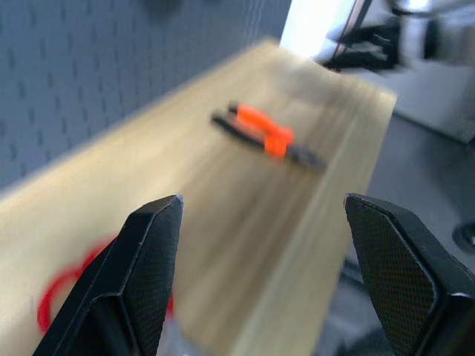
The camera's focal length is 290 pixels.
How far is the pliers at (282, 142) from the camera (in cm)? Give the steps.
True span ≈ 14.9 cm
Edge pixels: (226, 112), (324, 165)
Apparent span = sqrt((324 - 226)^2 + (165 - 112)^2) = 111 px
Distance from the camera = focal length * true span / apparent span = 290 * 14.9 / 111 = 38.9 cm
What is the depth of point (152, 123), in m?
0.358
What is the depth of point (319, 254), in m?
0.276
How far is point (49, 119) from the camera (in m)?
0.282
